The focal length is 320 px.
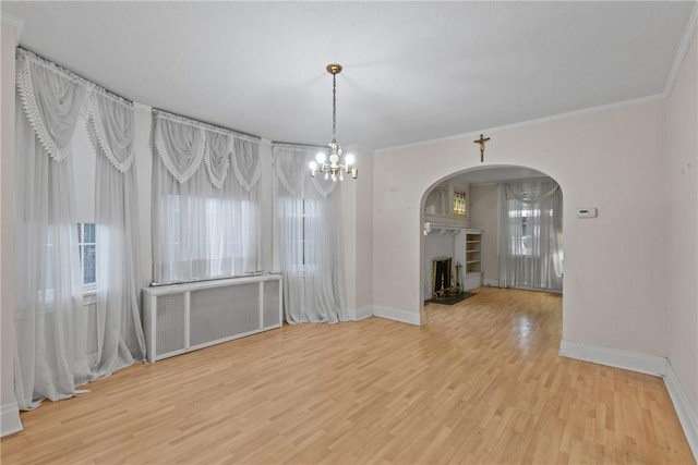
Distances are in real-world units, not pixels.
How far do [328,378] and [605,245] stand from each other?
11.4 feet

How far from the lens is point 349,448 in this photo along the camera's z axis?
2.21 meters

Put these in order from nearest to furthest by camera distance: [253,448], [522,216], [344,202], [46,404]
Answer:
[253,448]
[46,404]
[344,202]
[522,216]

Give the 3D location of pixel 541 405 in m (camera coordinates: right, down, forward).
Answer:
(1.66, 1.49, 2.77)

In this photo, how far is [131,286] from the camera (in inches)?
140

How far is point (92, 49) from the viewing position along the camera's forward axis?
2613mm

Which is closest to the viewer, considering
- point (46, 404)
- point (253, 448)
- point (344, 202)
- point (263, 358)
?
point (253, 448)

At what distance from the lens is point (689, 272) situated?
8.23 feet

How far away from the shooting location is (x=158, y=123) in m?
3.90

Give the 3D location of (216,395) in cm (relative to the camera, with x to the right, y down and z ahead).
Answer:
(-120, 148, 291)

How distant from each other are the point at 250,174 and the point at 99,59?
2.28 m

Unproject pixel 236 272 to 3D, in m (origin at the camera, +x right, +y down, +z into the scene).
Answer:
(-1.65, 0.59, 4.71)

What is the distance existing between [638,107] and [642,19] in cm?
178

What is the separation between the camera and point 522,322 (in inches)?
211

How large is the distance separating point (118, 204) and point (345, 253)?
3.32 meters

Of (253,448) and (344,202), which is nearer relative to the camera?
(253,448)

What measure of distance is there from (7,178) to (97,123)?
1156mm

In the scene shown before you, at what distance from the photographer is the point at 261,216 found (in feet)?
16.5

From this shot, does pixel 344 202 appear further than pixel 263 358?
Yes

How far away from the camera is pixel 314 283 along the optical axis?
540cm

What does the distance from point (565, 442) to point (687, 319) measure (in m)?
1.46

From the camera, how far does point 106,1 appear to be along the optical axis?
206 cm

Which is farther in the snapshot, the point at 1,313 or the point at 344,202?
the point at 344,202
